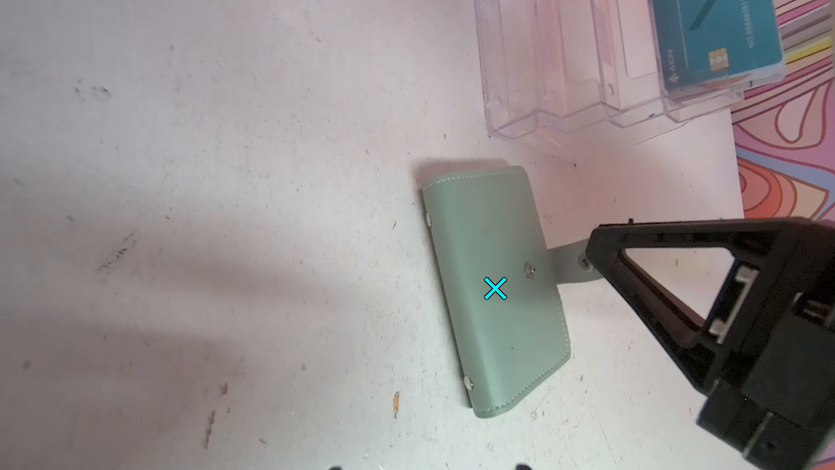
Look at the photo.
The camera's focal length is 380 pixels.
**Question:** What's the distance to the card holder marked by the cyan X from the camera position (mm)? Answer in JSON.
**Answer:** {"estimate_mm": 184}

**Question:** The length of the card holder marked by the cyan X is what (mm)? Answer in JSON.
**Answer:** {"estimate_mm": 108}

